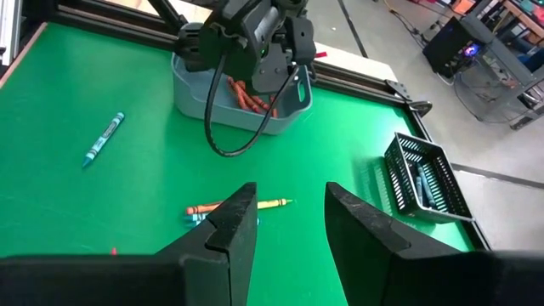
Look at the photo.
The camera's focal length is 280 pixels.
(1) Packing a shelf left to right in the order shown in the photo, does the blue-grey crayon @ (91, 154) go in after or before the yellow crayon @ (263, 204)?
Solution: Before.
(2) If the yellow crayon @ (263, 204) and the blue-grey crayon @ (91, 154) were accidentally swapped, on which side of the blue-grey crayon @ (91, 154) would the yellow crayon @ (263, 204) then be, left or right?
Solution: Left.
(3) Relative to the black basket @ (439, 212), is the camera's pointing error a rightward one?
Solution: No.
